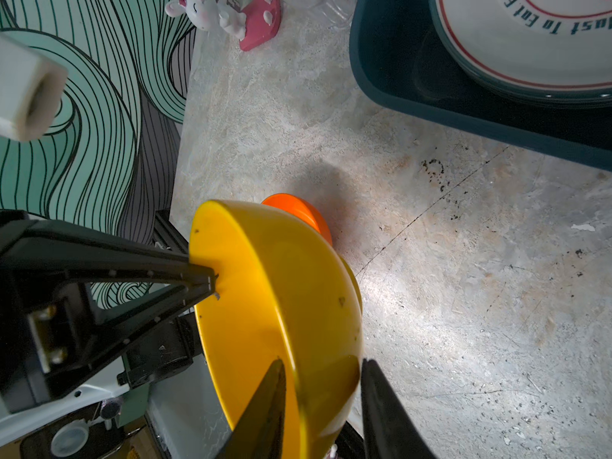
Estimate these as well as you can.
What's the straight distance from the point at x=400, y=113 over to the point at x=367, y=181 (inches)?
The point at x=367, y=181 lies at a distance from the point at x=400, y=113 of about 2.6 inches.
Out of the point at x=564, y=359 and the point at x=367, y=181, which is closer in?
Depth-wise, of the point at x=564, y=359 and the point at x=367, y=181, the nearer is the point at x=564, y=359.
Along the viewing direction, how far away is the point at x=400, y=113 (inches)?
The distance from the camera to the point at x=400, y=113 is 9.4 inches.
